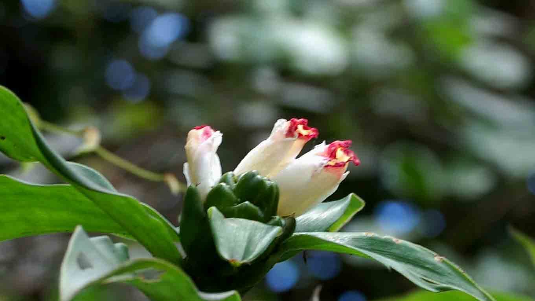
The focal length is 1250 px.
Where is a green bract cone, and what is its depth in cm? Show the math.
Pixel: (233, 232)
Opposite edges: (202, 290), (261, 176)
Span in pixels = √((261 − 202)² + (290 − 176)²) = 128 px
True span ≈ 5.3 cm
Depth = focal length × true span ÷ span in pixels = 1250 × 5.3 ÷ 128 = 51.8 cm
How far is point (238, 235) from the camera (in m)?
0.49
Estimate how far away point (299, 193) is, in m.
0.55
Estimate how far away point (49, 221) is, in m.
0.53
